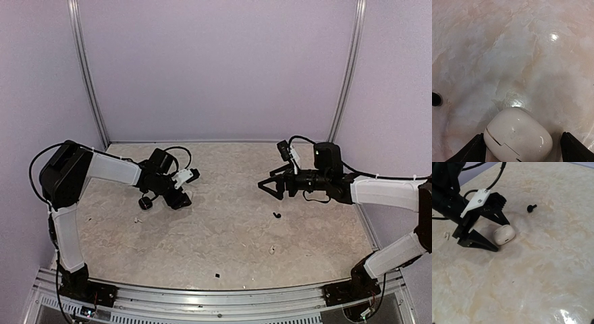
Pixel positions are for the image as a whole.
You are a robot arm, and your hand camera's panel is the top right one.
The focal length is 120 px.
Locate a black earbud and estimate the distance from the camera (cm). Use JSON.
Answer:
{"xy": [433, 98], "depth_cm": 11.3}

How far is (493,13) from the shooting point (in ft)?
0.429

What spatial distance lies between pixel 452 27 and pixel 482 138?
0.475 feet

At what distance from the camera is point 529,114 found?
0.103 m

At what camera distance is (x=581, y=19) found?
11.0 centimetres

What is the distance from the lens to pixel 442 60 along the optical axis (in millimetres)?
132

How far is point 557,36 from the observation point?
0.111 metres

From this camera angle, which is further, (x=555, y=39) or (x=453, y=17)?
(x=453, y=17)

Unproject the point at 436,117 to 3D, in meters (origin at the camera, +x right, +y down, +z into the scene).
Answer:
(-0.093, 0.044, 0.120)

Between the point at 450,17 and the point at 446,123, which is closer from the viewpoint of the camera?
the point at 446,123

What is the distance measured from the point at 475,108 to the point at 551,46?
9.6 cm

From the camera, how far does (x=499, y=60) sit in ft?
0.385

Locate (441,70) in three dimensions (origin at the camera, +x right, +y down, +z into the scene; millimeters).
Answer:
(-89, -13, 130)

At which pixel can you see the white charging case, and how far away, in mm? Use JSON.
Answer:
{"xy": [518, 137], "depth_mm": 78}

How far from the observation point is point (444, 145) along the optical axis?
4.42 inches

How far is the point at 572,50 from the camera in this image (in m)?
0.106

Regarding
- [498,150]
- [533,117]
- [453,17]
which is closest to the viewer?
[498,150]

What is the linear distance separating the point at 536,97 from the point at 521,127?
34 millimetres

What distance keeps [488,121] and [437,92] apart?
7.5 cm
